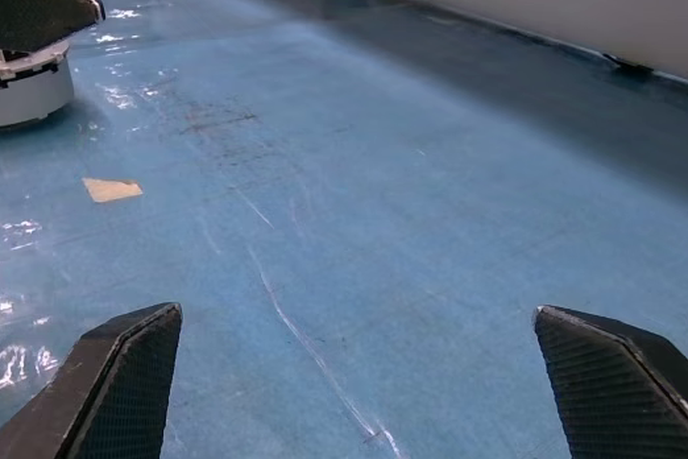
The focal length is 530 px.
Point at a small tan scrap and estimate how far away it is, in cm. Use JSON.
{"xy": [111, 189], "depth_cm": 29.7}
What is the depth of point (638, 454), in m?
0.072
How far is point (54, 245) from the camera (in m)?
0.253
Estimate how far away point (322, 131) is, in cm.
37.0
